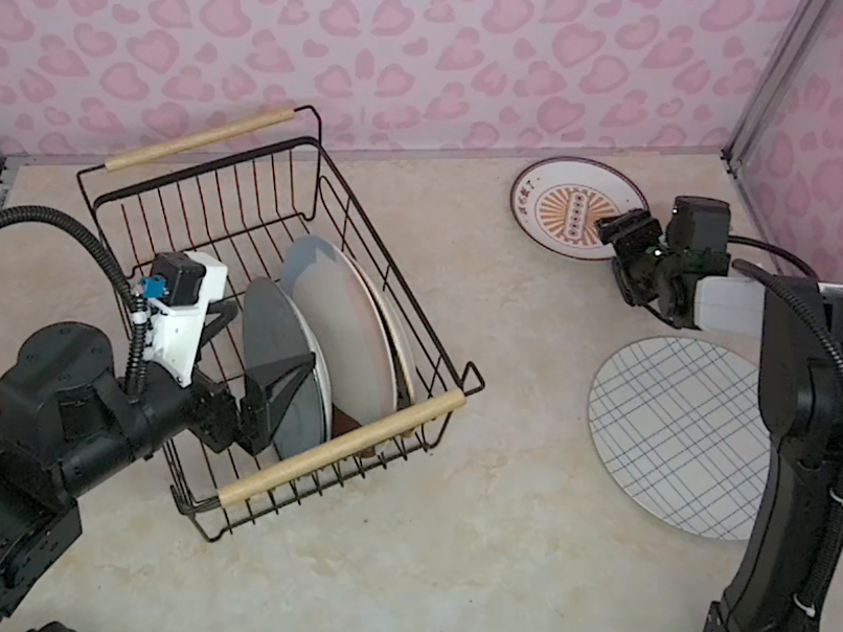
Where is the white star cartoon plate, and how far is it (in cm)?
(390, 333), 78.5 cm
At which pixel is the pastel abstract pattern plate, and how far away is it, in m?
(352, 310), 0.807 m
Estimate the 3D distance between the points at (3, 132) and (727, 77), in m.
1.104
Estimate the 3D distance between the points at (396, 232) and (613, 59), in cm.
40.2
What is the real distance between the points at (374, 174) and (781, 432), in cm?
71.6
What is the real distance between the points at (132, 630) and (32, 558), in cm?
40.0
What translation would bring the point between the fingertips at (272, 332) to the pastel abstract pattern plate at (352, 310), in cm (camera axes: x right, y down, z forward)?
7.3, -0.1, 15.4
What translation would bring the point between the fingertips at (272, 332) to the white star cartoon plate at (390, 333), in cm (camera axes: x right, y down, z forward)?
11.0, 1.9, 13.2
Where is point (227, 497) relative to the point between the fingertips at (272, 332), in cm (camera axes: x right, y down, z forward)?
-4.2, 15.2, 4.0
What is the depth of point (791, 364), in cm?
57.9
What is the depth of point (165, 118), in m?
1.206
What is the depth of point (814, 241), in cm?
109.7
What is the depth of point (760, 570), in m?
0.635
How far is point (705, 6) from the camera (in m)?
1.069
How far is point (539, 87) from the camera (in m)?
1.168
